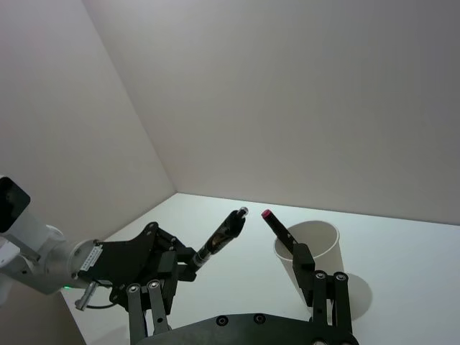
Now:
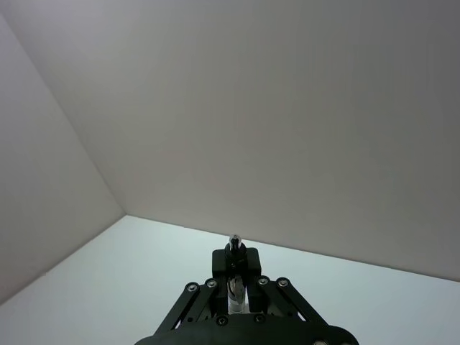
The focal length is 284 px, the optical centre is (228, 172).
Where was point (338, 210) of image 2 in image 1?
[360, 168]
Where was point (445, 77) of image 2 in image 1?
[446, 59]
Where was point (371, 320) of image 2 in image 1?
[380, 249]
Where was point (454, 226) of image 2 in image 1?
[450, 177]
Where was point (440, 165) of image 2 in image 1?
[441, 127]
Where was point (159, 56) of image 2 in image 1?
[224, 42]
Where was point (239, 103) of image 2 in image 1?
[287, 80]
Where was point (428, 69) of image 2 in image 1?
[434, 53]
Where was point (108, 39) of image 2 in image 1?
[181, 27]
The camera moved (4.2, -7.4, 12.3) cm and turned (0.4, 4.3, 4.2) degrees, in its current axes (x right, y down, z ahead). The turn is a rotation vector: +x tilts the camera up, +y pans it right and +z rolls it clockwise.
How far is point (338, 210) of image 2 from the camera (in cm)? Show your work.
In image 1: (360, 168)
Lens distortion: small
With the camera's turn undone = (360, 168) rotated by (-0.4, -4.3, -4.2) degrees = (334, 161)
Parallax in y = 161 - 210 = -49 px
Pixels from centre = 161 - 172 = -11 px
Depth = (focal length × move down - pixels from centre × move ahead) / parallax = (284 × (-7.4) - (-11) × 12.3) / (-49) = (-2101.6 - (-135.3)) / (-49) = -1966.3 / (-49) = 40.1 cm
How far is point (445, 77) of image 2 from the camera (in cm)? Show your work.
In image 1: (446, 59)
Lens distortion: small
With the camera's turn undone = (446, 59) rotated by (-0.4, -4.3, -4.2) degrees = (405, 53)
Parallax in x = 405 - 445 = -40 px
Pixels from centre = 405 - 228 = 177 px
Depth = (focal length × move right - pixels from centre × move ahead) / parallax = (284 × 4.2 - 177 × 12.3) / (-40) = (1192.8 - 2177.1) / (-40) = -984.3 / (-40) = 24.6 cm
